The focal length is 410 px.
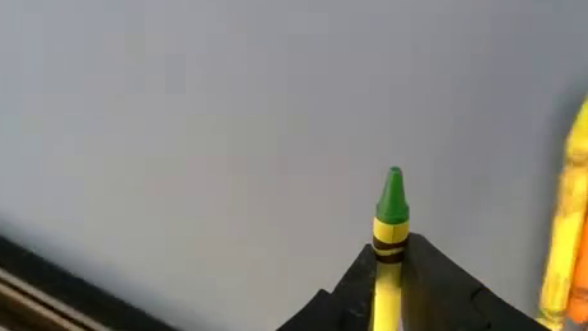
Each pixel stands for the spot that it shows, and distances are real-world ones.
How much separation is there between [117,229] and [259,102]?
114 millimetres

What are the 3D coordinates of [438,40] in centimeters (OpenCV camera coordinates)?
(4.7, -4.0, 13.0)

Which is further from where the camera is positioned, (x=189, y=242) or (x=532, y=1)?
(x=189, y=242)

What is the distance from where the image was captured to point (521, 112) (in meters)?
0.13

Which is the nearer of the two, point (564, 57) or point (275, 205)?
point (564, 57)

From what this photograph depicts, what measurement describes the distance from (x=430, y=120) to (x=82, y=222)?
0.629 feet

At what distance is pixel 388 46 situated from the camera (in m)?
0.14

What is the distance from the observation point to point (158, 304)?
23.3cm

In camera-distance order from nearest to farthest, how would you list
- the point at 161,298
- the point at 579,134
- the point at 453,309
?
1. the point at 453,309
2. the point at 579,134
3. the point at 161,298

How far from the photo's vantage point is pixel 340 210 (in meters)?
0.17

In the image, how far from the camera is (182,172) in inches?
7.55

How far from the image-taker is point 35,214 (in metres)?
0.25

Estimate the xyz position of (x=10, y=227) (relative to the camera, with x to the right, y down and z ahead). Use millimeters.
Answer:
(-168, 37, 259)

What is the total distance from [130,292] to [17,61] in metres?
0.13

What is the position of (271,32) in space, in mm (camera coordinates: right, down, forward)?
(-8, -48, 152)

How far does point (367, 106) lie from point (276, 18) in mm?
45

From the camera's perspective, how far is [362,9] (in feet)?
0.45

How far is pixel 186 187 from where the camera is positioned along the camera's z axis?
0.19 m

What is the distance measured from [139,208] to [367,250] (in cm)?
15.0

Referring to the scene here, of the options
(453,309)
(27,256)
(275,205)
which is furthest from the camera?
(27,256)

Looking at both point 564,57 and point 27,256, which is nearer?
point 564,57

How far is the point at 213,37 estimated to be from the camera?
0.16m
